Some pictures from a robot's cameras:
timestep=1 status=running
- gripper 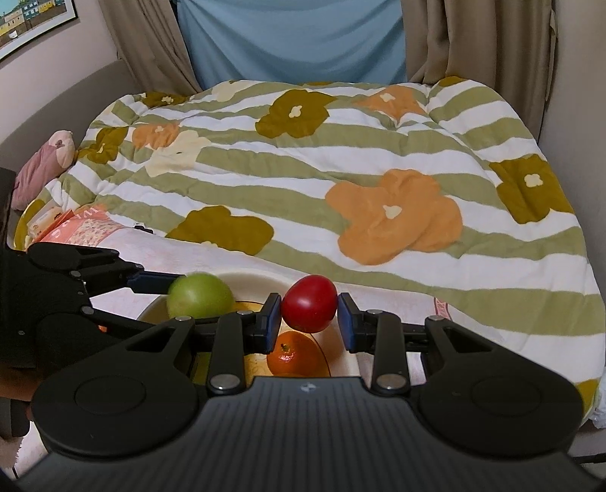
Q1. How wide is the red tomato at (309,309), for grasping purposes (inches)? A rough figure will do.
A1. 1 inch

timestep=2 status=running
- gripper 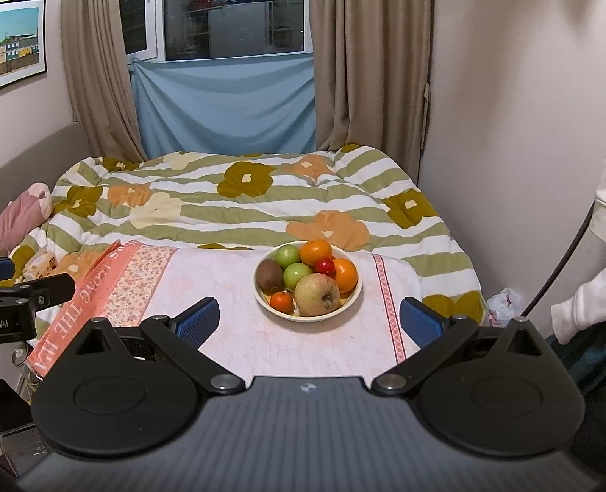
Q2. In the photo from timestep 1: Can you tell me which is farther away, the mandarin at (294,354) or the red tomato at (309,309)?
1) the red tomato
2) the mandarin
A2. 2) the mandarin

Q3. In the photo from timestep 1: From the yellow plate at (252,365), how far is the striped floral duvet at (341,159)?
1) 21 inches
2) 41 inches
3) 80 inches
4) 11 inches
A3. 1) 21 inches

